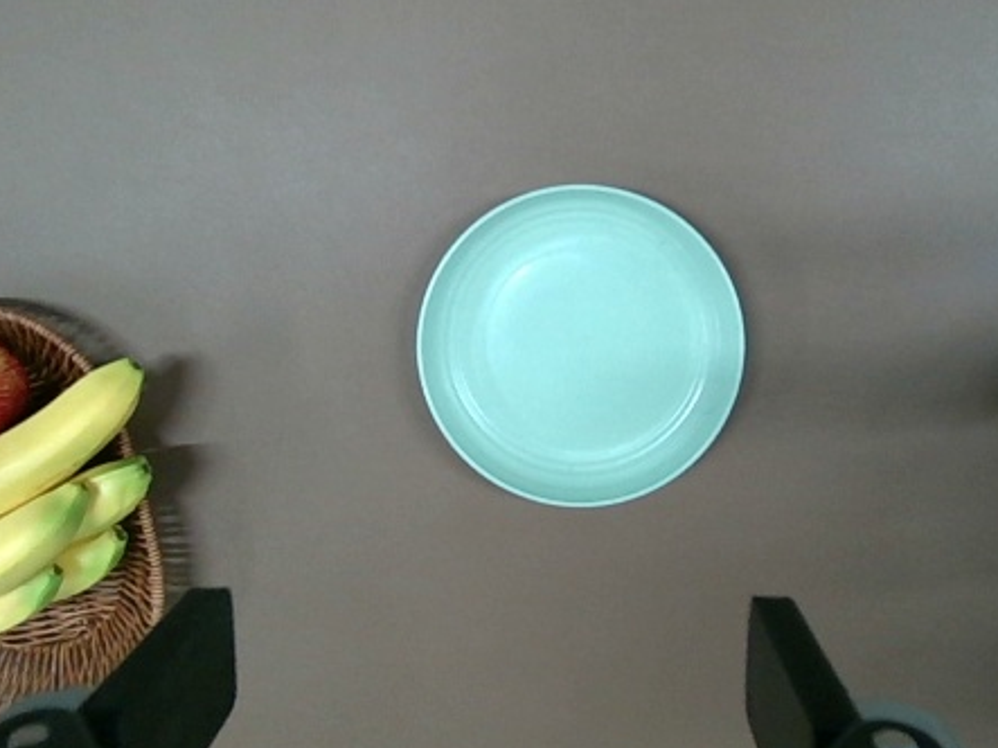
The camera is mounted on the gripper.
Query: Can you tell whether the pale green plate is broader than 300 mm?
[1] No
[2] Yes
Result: [1]
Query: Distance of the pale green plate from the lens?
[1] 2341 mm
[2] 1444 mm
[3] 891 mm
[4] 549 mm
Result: [4]
